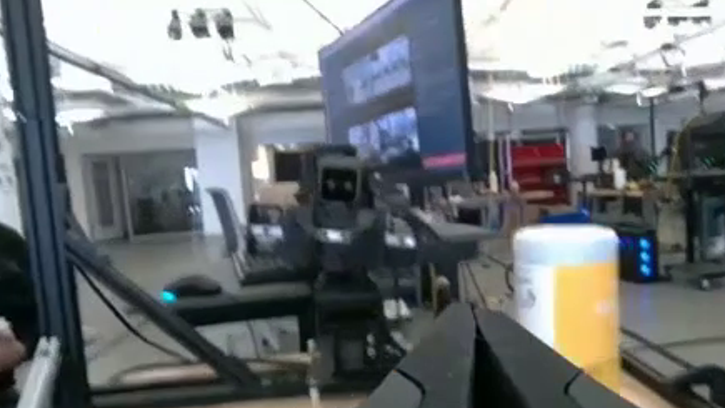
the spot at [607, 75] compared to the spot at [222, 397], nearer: The spot at [222, 397]
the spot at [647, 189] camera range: 4.92 m
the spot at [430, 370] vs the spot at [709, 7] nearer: The spot at [430, 370]
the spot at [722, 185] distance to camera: 4.52 m
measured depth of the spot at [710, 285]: 4.39 m
